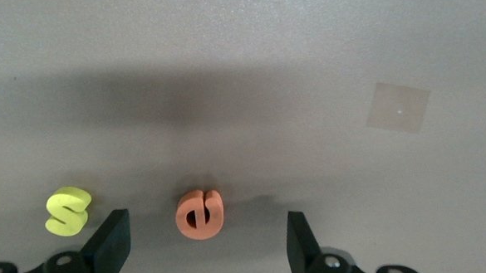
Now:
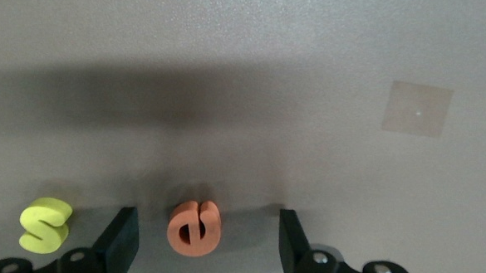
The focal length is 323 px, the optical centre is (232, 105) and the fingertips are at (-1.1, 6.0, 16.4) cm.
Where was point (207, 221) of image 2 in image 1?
[211, 207]
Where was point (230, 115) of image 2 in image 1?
[231, 114]
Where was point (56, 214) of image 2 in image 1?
[77, 201]
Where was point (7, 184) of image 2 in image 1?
[34, 174]
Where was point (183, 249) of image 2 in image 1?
[190, 232]
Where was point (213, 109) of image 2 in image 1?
[217, 108]
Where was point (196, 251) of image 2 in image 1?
[202, 234]
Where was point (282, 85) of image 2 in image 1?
[277, 86]
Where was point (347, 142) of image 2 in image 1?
[336, 137]
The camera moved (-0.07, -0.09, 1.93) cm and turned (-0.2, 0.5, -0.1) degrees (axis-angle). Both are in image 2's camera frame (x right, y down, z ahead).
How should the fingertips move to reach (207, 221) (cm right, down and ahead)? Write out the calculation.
In image 1: (211, 207)
Lens distortion: small
With the camera's turn undone = (211, 207) rotated by (0.2, -0.5, 0.1) degrees = (208, 206)
Disparity in y = 206 - 221 = -15 px
Pixels from centre = 206 - 105 = 101 px
Depth = (focal length * move down - pixels from centre * move ahead) / disparity = (323 * (-0.09) - 101 * 1.93) / (-15) = (-29.07 - 194.93) / (-15) = -224 / (-15) = 14.9 cm
Right of the camera = (x - centre x) * depth / focal length = (207 - 232) * 14.9 / 323 = -1.2 cm
Down from the camera = (y - centre y) * depth / focal length = (221 - 105) * 14.9 / 323 = 5.4 cm
Offset = (right, down, depth) - fingertips = (-1.2, 5.4, 14.9) - (-1.1, 6.0, 16.4) = (-0.1, -0.6, -1.5) cm
Is that point where the fingertips would close? yes
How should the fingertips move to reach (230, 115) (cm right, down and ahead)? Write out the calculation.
In image 1: (231, 114)
Lens distortion: small
With the camera's turn undone = (231, 114) rotated by (0.2, -0.5, 0.1) degrees = (228, 113)
Disparity in x = 228 - 230 = -2 px, too small to triangulate
Estimated depth ~ 14.8 cm
Right of the camera = (x - centre x) * depth / focal length = (230 - 232) * 14.8 / 323 = -0.1 cm
Down from the camera = (y - centre y) * depth / focal length = (115 - 105) * 14.8 / 323 = 0.5 cm
Offset = (right, down, depth) - fingertips = (-0.1, 0.5, 14.8) - (-1.1, 6.0, 16.4) = (1.0, -5.5, -1.6) cm
Is that point where the fingertips would close? no
